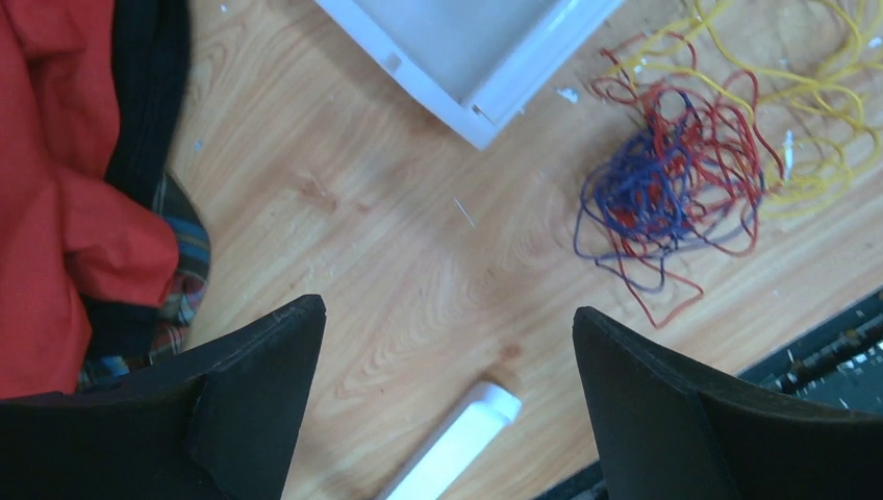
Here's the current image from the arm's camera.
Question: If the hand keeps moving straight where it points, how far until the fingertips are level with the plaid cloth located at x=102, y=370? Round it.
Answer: About 0.04 m

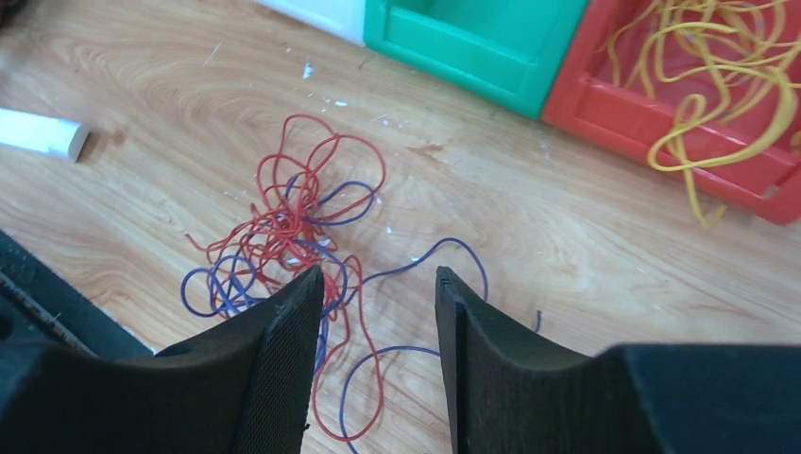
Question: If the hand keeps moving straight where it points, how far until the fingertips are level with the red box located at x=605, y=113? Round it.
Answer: About 0.09 m

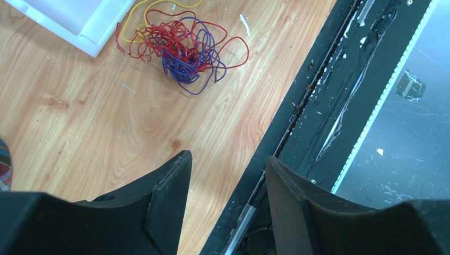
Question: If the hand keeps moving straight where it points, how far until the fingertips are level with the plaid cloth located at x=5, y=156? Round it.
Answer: About 0.08 m

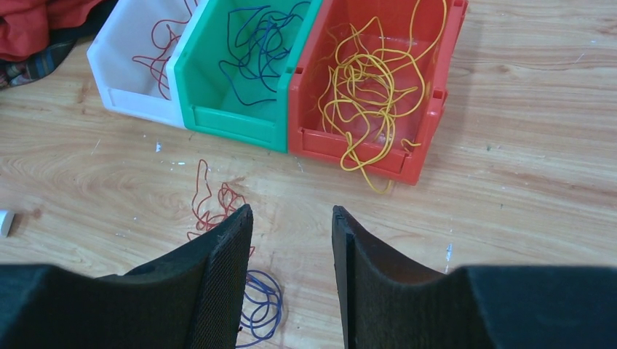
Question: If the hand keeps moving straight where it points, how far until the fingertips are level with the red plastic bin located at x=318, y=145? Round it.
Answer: About 0.12 m

